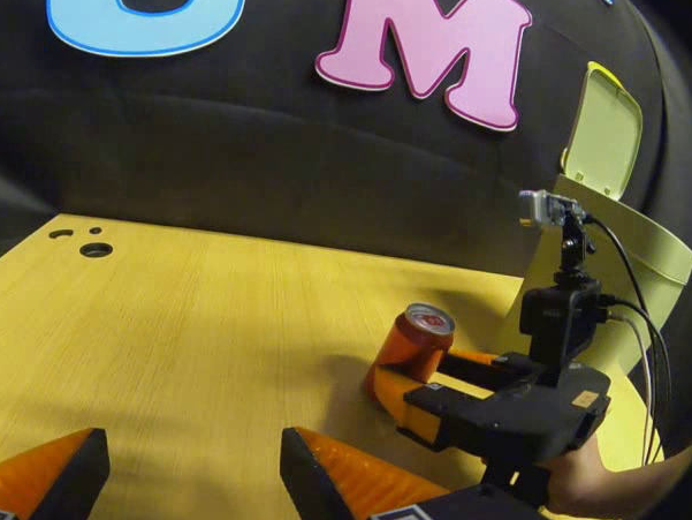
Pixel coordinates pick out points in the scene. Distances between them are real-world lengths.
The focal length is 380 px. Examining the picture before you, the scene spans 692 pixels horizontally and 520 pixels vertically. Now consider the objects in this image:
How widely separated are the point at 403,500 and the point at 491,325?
573 mm

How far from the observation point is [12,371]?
22.6 centimetres

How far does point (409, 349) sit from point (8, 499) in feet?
1.03

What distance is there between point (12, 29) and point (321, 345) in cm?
67.6

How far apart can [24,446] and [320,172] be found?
554 millimetres

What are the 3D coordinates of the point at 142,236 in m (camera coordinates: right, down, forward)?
(-0.338, -0.047, 0.548)

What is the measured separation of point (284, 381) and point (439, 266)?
0.50 metres

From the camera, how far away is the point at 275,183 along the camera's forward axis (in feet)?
1.86

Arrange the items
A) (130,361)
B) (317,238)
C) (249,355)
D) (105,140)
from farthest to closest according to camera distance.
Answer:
(317,238)
(105,140)
(249,355)
(130,361)

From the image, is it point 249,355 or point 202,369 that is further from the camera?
point 249,355

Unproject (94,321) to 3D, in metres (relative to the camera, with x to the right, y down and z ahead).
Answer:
(-0.278, 0.081, 0.339)

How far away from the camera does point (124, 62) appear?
375 mm

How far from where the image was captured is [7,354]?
0.24 meters

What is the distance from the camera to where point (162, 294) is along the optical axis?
428 millimetres

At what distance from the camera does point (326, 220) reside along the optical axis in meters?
0.63

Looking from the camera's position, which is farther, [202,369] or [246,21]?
[246,21]

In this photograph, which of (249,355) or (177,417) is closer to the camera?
(177,417)

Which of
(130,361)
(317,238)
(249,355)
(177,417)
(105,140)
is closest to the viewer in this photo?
(177,417)

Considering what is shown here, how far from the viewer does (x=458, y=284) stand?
0.73m

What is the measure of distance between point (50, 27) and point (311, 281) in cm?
59.8

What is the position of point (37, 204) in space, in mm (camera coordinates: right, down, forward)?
(-519, -121, 465)

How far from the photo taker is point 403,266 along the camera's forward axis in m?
0.73

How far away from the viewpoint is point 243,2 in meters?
0.38
